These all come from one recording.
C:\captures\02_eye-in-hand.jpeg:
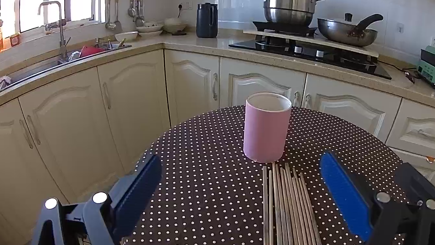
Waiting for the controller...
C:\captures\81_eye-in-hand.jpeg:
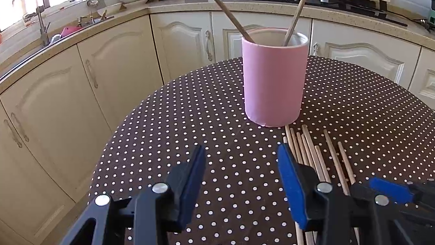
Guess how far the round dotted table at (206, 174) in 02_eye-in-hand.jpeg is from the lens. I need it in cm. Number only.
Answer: 32.5
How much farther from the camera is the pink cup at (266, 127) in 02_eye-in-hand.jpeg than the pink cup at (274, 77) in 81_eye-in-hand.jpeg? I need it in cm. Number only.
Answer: 11.0
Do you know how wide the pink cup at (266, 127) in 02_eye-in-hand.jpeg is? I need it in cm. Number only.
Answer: 7.7
